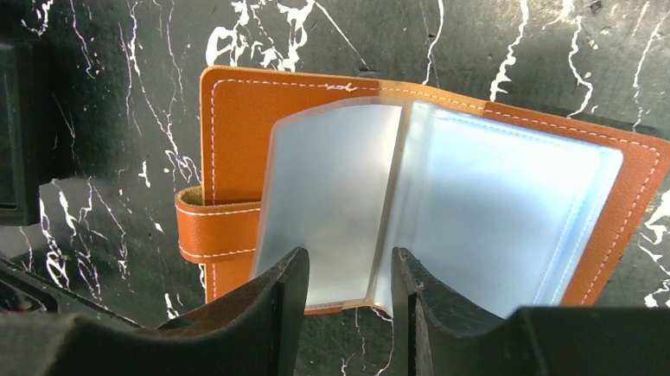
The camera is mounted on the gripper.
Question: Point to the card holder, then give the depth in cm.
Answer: 234,112, 11 cm

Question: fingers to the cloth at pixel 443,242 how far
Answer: I don't see the cloth anywhere in the frame.

